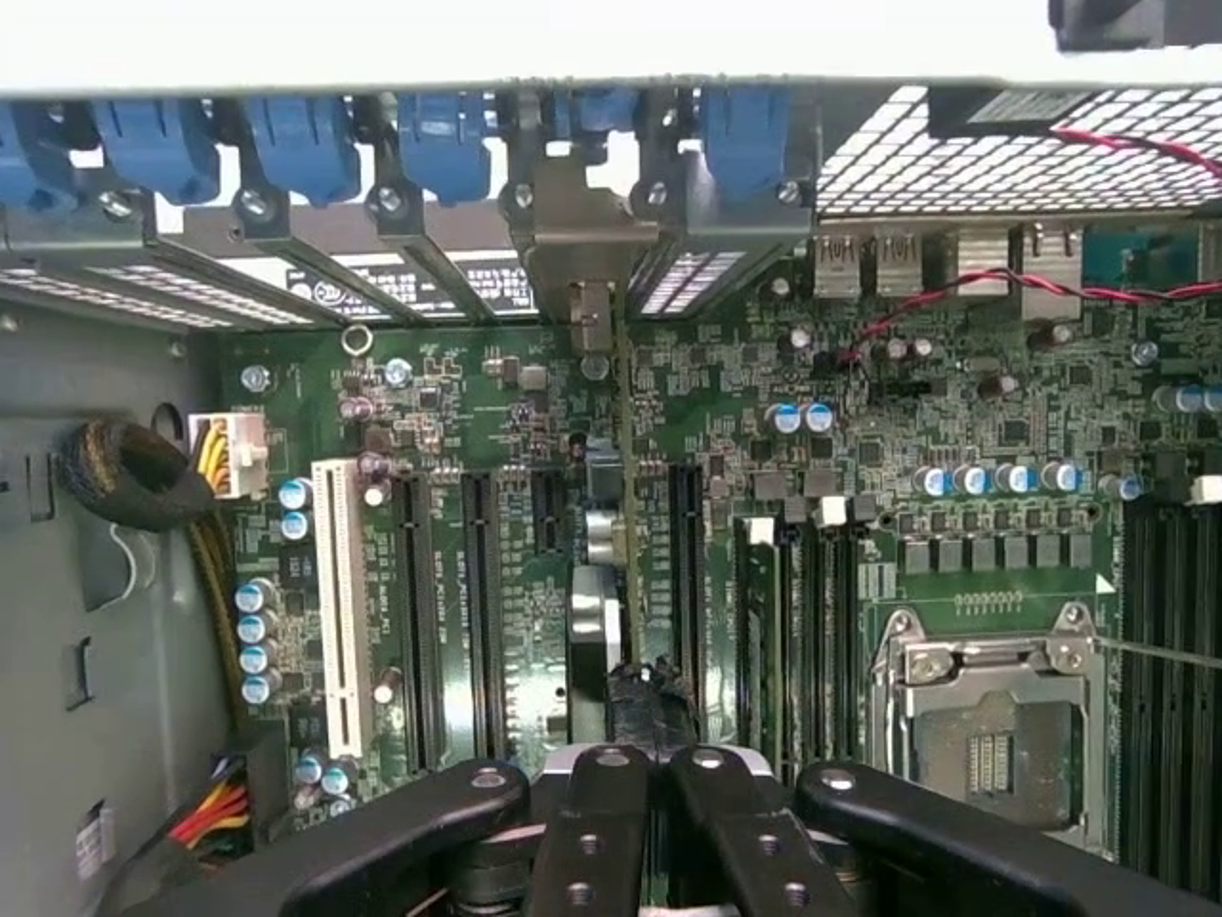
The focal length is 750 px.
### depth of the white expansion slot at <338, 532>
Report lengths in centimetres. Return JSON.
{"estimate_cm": 21.2}

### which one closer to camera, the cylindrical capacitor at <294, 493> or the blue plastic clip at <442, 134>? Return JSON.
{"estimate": "blue plastic clip"}

